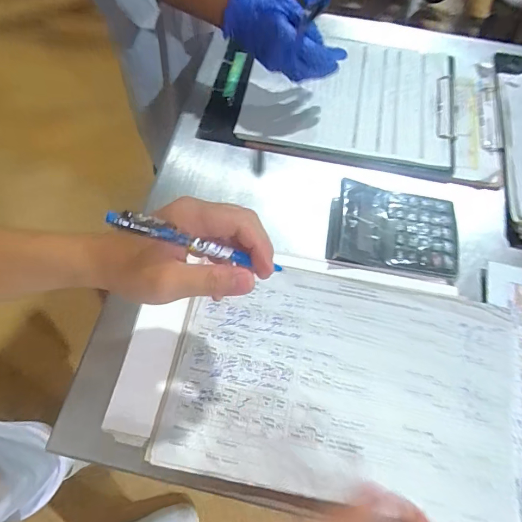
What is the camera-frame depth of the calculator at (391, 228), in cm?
45.1
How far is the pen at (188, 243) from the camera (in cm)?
27.1
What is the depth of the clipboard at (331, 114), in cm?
55.0
